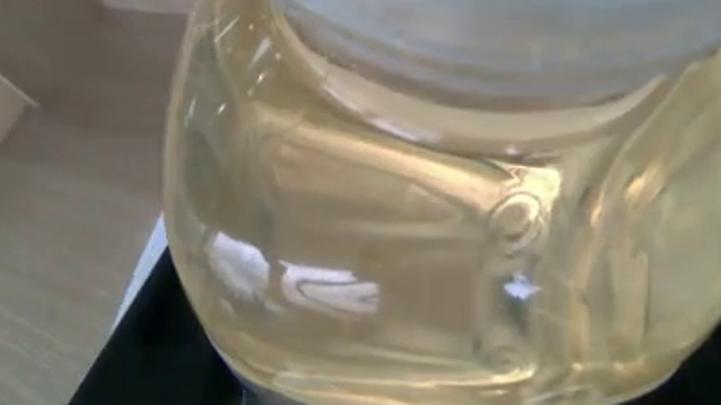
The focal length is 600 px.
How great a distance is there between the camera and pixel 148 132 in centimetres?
58.5

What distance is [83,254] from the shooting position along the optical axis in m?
0.527

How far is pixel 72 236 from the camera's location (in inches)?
21.39

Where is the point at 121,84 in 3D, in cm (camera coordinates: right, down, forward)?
(-25.8, -12.7, 63.7)

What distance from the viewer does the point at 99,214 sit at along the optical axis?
547mm

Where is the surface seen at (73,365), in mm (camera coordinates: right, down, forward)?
(-226, 129, 469)

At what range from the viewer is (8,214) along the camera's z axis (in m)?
0.588

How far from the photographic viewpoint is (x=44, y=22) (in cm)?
62.4

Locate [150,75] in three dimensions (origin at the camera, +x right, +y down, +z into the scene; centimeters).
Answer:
(-22.4, -13.6, 63.1)

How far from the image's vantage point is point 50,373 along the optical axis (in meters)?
0.473

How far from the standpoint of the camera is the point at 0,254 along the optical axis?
561mm

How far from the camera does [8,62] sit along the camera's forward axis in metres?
0.602
